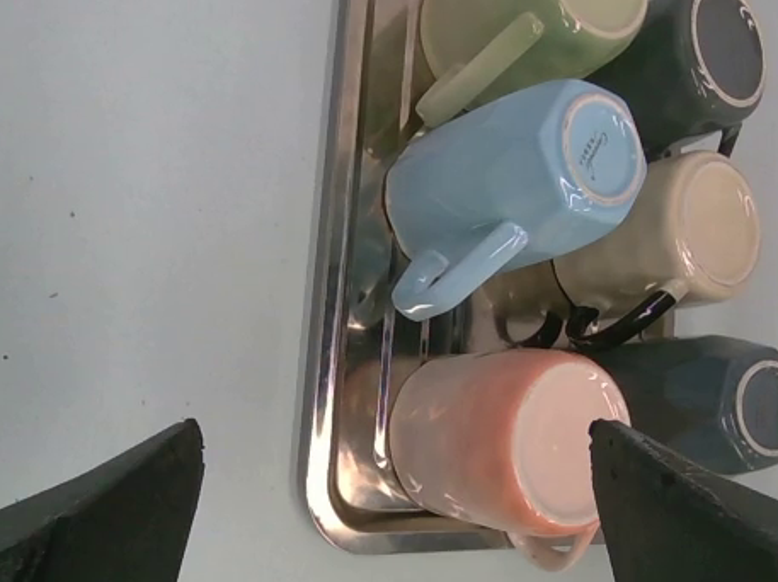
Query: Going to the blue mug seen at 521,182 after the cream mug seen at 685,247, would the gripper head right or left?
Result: Left.
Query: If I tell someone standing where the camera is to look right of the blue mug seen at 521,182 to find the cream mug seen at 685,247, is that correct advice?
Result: Yes.
